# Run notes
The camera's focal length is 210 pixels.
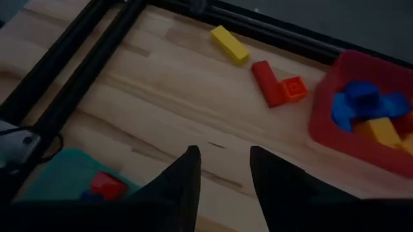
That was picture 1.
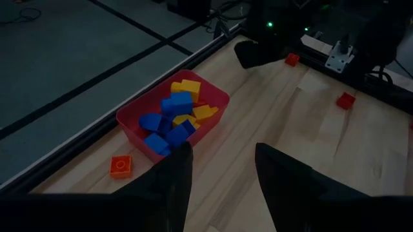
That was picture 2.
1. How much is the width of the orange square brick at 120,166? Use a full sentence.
The estimated width of the orange square brick at 120,166 is 36 mm.
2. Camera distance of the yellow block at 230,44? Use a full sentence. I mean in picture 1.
The yellow block at 230,44 has a depth from the camera of 340 mm.
